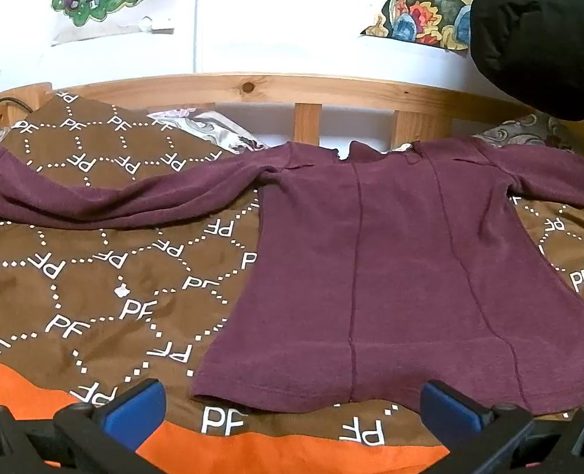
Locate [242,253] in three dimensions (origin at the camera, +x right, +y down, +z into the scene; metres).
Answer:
(-0.055, 0.018, 0.445)

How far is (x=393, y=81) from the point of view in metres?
0.680

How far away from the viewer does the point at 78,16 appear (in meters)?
0.606

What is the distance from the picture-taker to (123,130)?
1.703ft

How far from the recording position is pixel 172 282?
38.3cm

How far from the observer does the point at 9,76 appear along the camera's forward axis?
2.049ft

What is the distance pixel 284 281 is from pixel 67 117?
1.239ft

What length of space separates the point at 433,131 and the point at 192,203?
49.2 centimetres

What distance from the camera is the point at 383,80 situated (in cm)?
67.7

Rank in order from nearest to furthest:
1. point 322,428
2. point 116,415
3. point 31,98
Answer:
1. point 116,415
2. point 322,428
3. point 31,98

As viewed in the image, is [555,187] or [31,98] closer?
[555,187]

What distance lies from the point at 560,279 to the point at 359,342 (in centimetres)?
26.6

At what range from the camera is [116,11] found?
61.8 centimetres

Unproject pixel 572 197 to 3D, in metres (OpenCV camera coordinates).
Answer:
(0.393, -0.068, 0.460)

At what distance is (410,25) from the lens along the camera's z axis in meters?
0.693

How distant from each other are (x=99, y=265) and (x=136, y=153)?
0.209 metres

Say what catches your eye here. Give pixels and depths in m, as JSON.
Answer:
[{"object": "wooden headboard rail", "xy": [267, 88], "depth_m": 0.662}]

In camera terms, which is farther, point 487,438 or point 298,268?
point 298,268
